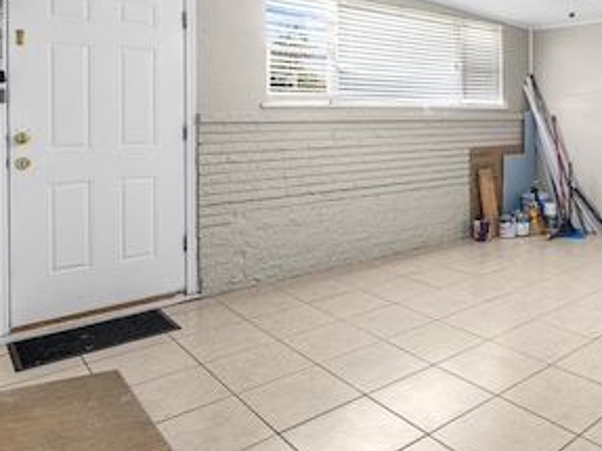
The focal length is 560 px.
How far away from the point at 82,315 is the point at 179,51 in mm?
1889

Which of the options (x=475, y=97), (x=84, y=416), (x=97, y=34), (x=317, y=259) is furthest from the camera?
(x=475, y=97)

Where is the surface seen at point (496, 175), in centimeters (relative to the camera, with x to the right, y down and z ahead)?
(225, -57, 613)

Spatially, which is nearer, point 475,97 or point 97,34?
point 97,34

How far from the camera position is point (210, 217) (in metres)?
4.52

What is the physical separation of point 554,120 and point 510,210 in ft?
3.93

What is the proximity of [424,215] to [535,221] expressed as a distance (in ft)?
4.73

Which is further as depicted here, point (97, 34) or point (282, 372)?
point (97, 34)

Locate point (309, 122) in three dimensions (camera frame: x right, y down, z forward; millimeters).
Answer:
(107, -871, 4827)

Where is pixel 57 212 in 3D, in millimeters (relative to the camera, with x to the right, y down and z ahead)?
(-1444, -101, 4058)

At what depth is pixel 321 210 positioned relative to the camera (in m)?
4.97

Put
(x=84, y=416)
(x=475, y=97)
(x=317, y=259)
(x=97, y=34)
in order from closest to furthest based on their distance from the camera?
(x=84, y=416), (x=97, y=34), (x=317, y=259), (x=475, y=97)

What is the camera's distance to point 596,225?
5693 millimetres

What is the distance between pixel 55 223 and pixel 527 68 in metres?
5.10

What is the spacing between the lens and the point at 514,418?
239cm

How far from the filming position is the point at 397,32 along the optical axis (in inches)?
209

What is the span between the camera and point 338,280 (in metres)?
4.73

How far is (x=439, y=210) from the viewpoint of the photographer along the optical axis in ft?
18.8

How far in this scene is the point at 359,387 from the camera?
287 centimetres

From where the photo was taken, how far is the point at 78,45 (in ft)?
13.0

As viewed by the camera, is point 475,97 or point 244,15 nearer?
point 244,15

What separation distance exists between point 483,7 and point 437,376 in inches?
162

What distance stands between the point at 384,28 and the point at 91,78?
258cm
